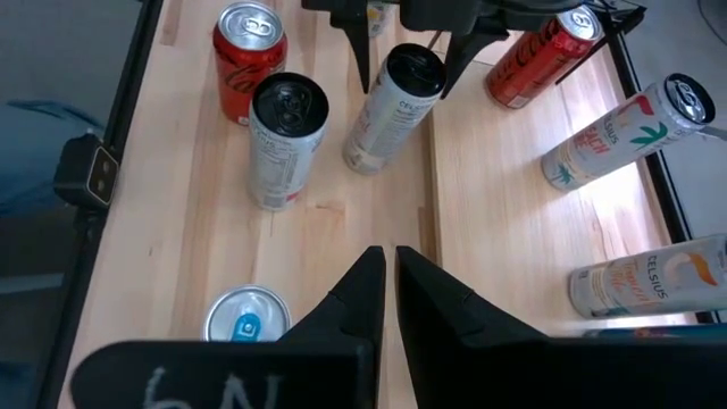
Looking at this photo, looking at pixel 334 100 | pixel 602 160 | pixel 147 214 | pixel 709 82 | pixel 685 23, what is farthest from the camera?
pixel 685 23

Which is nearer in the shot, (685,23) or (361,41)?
(361,41)

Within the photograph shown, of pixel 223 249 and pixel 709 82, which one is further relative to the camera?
pixel 709 82

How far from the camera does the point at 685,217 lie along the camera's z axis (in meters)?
0.531

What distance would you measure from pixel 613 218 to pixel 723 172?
2138 mm

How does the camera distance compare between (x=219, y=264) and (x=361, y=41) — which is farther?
(x=219, y=264)

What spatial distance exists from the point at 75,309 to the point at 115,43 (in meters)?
1.382

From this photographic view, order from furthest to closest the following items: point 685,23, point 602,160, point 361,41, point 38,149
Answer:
point 685,23
point 38,149
point 602,160
point 361,41

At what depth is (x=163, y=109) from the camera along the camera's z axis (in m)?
0.395

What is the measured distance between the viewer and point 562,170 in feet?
1.391

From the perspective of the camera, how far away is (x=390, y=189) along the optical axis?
1.436 feet

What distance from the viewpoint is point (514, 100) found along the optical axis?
0.453m

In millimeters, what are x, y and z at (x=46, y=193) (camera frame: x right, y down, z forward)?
(-528, -13, 612)

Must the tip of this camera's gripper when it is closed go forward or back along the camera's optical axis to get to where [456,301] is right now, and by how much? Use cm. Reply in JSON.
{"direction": "back", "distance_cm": 3.8}

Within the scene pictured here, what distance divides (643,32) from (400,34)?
249.1 centimetres

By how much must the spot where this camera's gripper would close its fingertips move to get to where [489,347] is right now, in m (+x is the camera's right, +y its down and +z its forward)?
(0.007, 0.001, -0.060)

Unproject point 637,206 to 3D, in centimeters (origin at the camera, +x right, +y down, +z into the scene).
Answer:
(41.1, 0.7, 54.2)

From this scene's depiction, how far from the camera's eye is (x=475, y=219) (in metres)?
0.402

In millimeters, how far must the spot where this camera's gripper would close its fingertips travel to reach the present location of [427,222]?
333

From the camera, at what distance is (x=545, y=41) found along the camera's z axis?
37.9 centimetres

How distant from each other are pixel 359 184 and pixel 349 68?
16.6 cm

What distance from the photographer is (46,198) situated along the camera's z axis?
61.7cm

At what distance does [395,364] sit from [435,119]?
27.4 centimetres

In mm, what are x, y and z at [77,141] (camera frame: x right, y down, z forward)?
(-243, -52, 314)

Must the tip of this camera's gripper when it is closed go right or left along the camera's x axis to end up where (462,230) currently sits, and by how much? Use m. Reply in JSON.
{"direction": "right", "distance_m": 0.098}

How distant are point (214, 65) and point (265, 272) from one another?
0.251 metres

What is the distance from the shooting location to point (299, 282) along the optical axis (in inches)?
14.62
